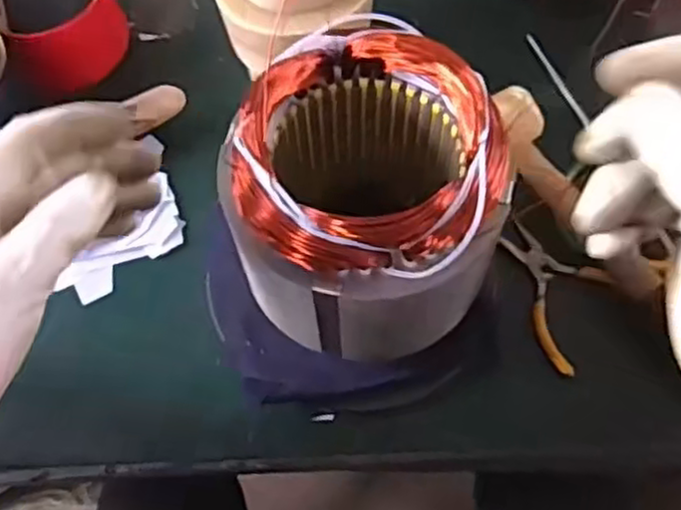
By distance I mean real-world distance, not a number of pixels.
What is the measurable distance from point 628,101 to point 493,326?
0.852ft

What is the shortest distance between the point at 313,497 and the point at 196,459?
0.76m

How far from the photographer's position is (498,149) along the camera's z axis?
0.36 metres

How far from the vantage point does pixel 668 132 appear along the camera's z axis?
0.25 meters

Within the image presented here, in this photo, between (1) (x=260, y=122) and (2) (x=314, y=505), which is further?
(2) (x=314, y=505)

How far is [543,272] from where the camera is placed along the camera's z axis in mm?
517

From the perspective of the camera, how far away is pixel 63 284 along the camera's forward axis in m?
0.52

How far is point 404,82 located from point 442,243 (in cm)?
10.6

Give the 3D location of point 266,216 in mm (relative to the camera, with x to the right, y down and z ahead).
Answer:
(-37, -19, 368)

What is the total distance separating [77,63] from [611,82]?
0.45 m

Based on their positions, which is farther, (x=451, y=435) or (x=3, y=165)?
(x=451, y=435)

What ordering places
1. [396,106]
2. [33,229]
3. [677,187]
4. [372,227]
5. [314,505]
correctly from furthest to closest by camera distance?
[314,505]
[396,106]
[372,227]
[33,229]
[677,187]

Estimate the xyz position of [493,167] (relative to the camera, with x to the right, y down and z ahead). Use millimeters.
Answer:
(74, -42, 357)

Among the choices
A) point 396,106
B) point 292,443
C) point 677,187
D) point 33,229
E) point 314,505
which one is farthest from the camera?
point 314,505

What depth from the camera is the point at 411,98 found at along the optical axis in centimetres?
41.5

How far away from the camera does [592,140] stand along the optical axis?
0.27m

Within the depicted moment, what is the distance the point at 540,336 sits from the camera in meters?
0.49

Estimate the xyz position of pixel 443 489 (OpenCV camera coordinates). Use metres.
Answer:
(0.167, 0.382, 1.191)

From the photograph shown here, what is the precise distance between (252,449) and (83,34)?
1.129 ft

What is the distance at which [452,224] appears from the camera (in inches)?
14.11

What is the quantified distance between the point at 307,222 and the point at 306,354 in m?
0.15

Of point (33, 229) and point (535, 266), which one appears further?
point (535, 266)

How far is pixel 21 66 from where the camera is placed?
53.8 centimetres
